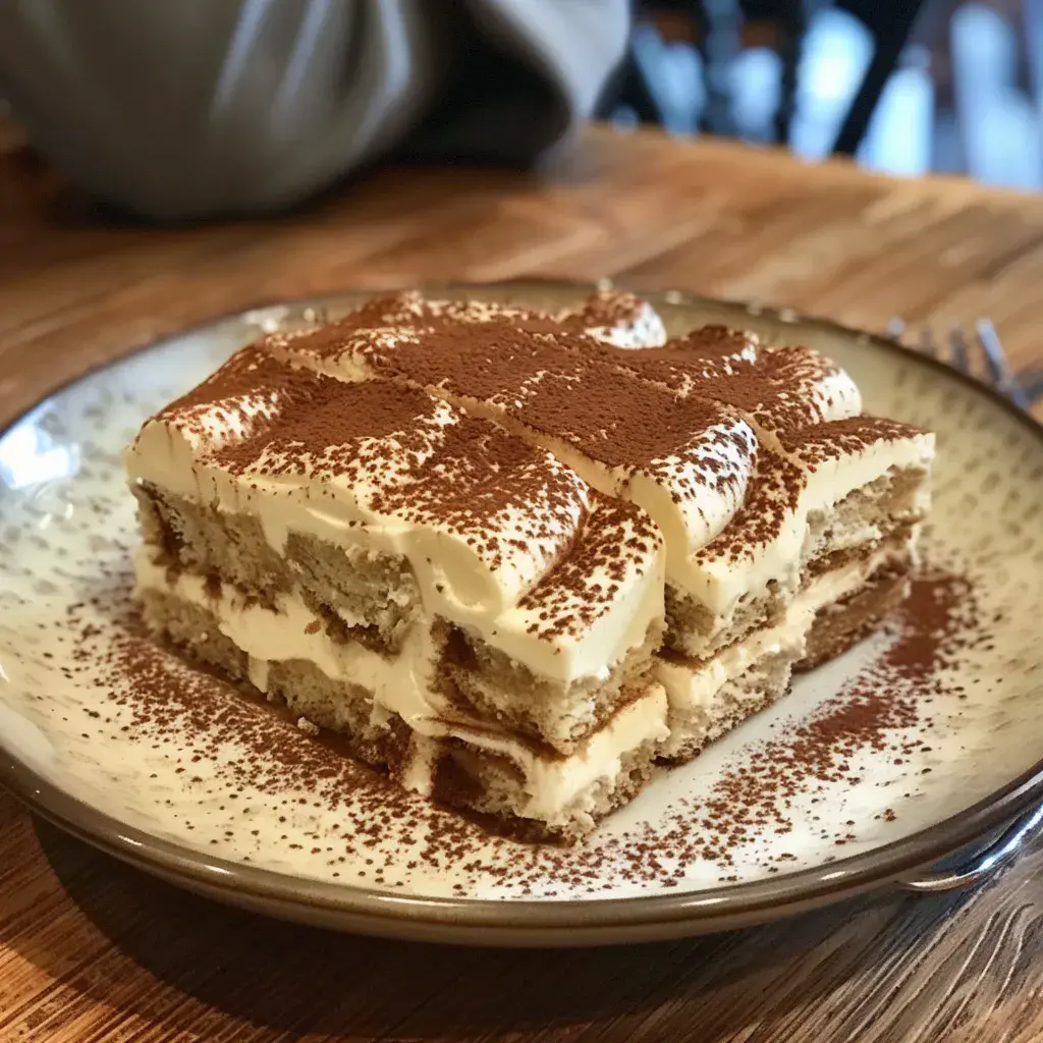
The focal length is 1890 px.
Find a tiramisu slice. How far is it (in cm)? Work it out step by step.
Position in the image: (523, 537)
Endpoints: (147, 537), (911, 537)
Apparent size = 911 - 147 = 764 px
Actual size ≈ 11.3 cm
Depth = focal length × actual size / apparent size = 1890 × 11.3 / 764 = 28.0 cm
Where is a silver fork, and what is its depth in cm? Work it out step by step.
Position in the image: (964, 355)
Endpoints: (892, 319), (1042, 390)
Apparent size = √((1042 - 892)² + (390 - 319)²) = 166 px
Actual size ≈ 3.4 cm
Depth = focal length × actual size / apparent size = 1890 × 3.4 / 166 = 38.7 cm
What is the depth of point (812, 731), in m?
0.281
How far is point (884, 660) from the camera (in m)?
0.297
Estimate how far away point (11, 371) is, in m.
0.385
